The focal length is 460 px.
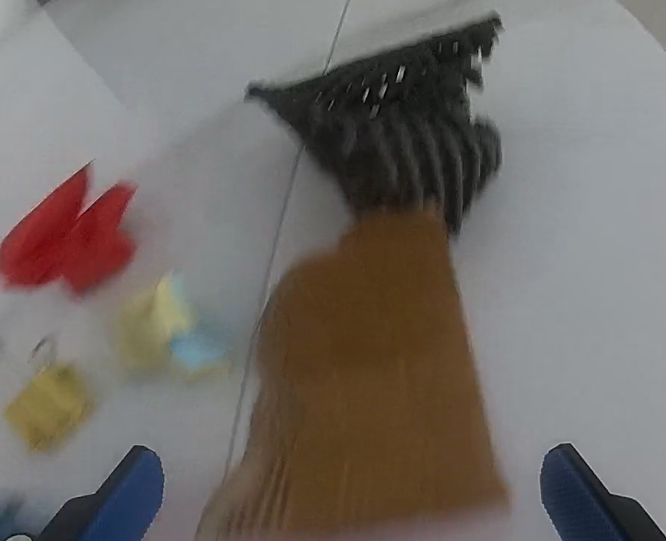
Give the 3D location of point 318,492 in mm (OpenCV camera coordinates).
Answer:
(-5, 76, 145)

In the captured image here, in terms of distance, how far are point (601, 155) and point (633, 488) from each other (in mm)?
153

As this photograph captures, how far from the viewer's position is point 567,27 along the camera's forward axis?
239mm

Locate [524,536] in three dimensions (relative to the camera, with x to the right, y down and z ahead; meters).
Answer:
(0.068, 0.093, 0.133)

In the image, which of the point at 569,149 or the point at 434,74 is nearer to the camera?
the point at 434,74

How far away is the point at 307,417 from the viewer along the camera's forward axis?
0.514 feet

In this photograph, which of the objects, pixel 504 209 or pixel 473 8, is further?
pixel 473 8

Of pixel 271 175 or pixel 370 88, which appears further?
pixel 271 175

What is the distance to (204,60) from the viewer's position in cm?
31.7

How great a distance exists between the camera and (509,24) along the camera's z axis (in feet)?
0.824

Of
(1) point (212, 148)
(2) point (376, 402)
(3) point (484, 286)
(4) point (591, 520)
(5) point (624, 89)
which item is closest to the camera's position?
(4) point (591, 520)

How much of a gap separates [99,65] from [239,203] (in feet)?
0.956

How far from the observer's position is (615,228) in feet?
0.574

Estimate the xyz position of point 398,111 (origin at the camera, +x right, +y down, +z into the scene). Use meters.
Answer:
(0.024, -0.060, 0.164)

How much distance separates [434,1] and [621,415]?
28.5cm

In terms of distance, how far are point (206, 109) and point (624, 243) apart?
25.7 centimetres

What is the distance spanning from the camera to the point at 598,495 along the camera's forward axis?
75 millimetres

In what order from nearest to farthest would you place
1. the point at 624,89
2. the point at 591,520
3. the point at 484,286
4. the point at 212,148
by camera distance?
the point at 591,520, the point at 484,286, the point at 624,89, the point at 212,148

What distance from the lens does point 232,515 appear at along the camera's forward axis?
16.0 cm

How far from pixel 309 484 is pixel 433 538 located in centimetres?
5.0

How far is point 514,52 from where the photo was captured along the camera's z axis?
0.238 metres

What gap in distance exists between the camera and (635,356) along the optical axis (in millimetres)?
150

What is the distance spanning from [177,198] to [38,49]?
49.5 centimetres
